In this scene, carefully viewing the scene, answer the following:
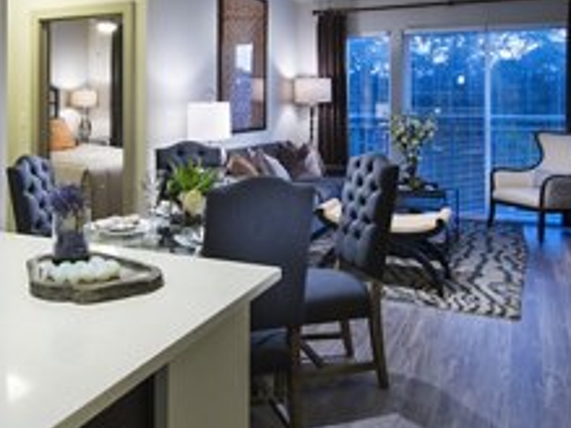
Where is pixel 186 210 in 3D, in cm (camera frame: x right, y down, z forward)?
(-45, -3, 292)

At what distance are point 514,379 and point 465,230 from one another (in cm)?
379

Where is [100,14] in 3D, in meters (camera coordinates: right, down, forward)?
(-1.48, -1.59, 4.97)

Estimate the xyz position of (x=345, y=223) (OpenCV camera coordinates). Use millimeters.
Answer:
(278, 30, 3415)

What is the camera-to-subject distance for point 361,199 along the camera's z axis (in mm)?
3265

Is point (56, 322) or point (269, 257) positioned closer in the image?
point (56, 322)

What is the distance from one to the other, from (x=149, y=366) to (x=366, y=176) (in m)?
2.26

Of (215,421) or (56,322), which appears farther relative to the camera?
(215,421)

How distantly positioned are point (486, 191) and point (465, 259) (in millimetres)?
2612

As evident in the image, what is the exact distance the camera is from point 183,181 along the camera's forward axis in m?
2.93

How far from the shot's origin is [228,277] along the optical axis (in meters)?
1.66

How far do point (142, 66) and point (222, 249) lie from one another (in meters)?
2.97

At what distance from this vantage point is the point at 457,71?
795 cm

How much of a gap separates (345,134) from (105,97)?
10.1ft

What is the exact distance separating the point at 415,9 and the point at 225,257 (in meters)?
6.31

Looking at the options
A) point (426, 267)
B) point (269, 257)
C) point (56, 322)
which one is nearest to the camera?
point (56, 322)

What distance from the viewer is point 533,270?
559 centimetres

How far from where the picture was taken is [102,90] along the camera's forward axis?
6539 mm

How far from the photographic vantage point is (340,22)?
317 inches

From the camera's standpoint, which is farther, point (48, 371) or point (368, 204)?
point (368, 204)

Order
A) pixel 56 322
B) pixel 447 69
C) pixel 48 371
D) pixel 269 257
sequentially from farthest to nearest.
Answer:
pixel 447 69, pixel 269 257, pixel 56 322, pixel 48 371

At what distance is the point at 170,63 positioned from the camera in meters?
5.22

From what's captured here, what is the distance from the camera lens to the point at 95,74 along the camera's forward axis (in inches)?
259
